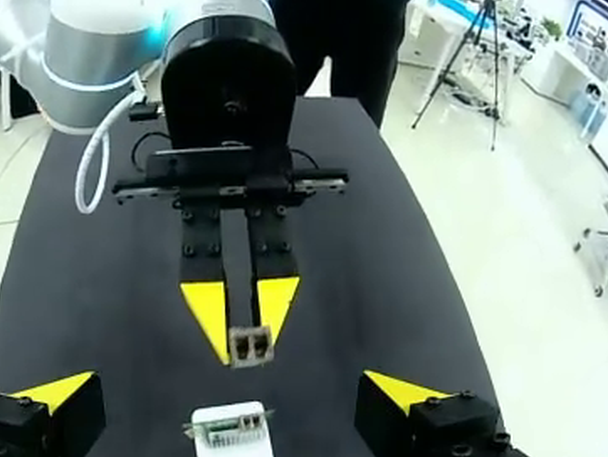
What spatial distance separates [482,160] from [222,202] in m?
2.438

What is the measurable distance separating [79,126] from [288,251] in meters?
0.275

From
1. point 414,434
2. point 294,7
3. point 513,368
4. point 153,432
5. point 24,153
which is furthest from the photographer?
point 24,153

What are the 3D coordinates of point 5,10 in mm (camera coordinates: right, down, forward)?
(-314, -262, 235)

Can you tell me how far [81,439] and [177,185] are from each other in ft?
0.458

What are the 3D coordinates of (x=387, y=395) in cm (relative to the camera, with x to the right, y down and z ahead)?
(2.5, 4.6, 9.1)

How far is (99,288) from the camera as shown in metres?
0.406

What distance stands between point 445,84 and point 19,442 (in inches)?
134.49

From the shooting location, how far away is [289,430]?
0.344 m

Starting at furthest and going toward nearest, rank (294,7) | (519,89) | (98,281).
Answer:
(519,89) → (294,7) → (98,281)

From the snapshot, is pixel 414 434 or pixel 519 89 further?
pixel 519 89

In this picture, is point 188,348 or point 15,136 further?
point 15,136

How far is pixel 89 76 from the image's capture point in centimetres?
25.4

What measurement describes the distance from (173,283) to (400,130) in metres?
2.083

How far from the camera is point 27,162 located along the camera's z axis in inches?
59.33

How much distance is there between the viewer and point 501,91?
2.755 meters

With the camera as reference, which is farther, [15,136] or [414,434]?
[15,136]

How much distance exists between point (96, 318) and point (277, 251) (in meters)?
0.333

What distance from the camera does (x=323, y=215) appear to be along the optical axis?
0.545 metres

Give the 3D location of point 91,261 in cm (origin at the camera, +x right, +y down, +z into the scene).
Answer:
(-29.2, 4.3, 42.8)

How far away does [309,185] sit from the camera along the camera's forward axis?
207 millimetres

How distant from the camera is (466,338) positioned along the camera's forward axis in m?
0.452

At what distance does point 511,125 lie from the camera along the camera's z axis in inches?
107.19
